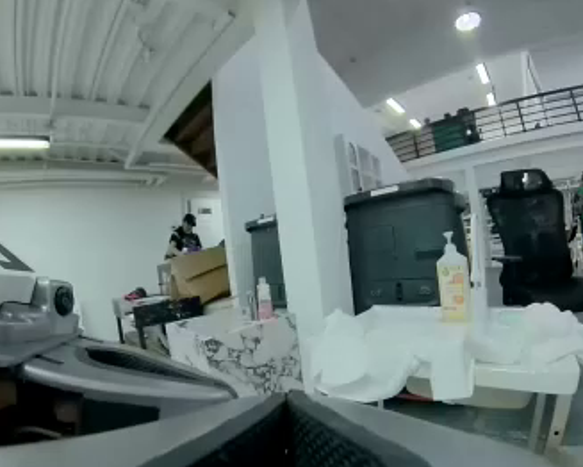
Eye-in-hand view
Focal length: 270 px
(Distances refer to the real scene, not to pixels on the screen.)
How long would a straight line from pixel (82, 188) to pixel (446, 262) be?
Looks like 4.404 metres.

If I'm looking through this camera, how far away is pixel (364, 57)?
It's 5.536 metres away.

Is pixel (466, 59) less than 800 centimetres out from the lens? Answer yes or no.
Yes

